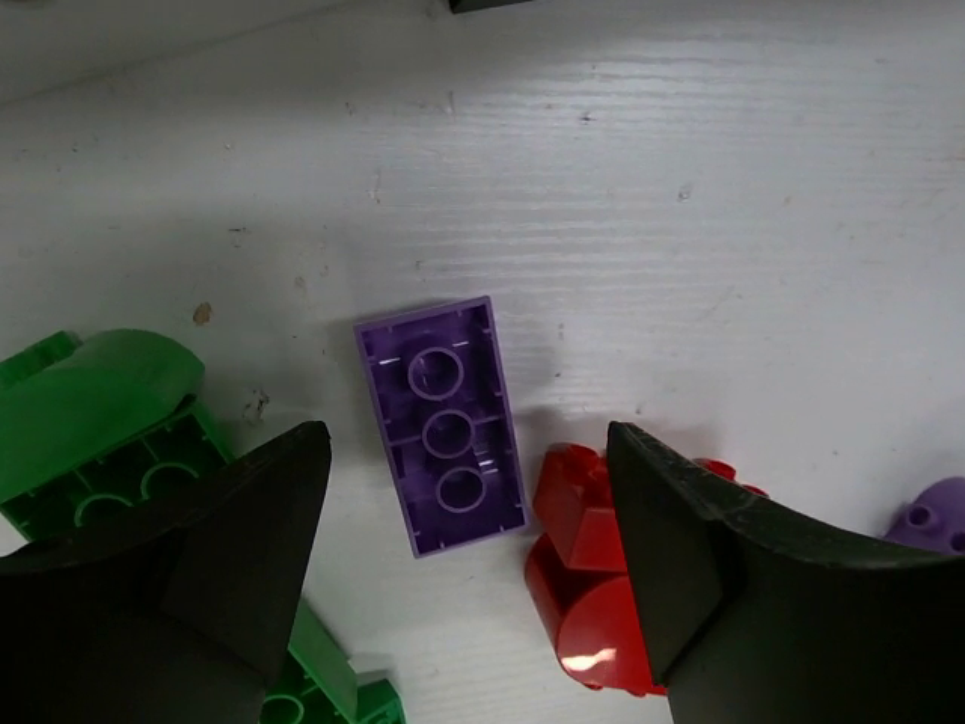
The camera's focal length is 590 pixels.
- Teleop here, how wide is the purple lego near x=433, y=368 so I can set the jaws? Tell me briefly.
- Around 31 mm across.
